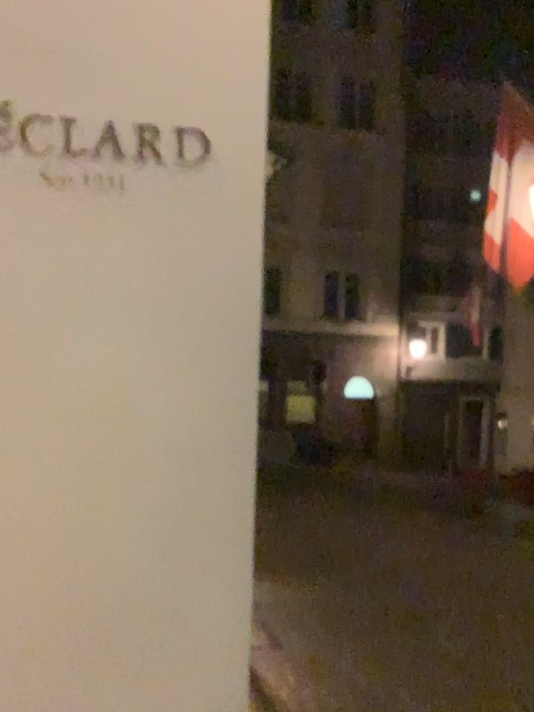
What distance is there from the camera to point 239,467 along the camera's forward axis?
304 centimetres

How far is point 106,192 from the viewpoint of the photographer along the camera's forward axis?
3.02m

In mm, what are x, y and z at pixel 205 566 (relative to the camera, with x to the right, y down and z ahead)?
(-179, 603, 3024)

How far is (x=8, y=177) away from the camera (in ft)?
9.80

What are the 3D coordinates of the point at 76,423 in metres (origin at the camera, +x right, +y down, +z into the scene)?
(-0.53, 0.19, 3.01)

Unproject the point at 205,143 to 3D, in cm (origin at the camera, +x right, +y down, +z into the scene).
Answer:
(-17, -59, 303)

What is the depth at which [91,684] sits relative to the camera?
3.00 meters

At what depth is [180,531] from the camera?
3.02m

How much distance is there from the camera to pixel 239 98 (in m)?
3.05

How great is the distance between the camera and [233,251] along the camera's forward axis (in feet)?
9.93

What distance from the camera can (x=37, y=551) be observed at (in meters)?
2.99

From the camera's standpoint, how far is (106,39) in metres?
3.02
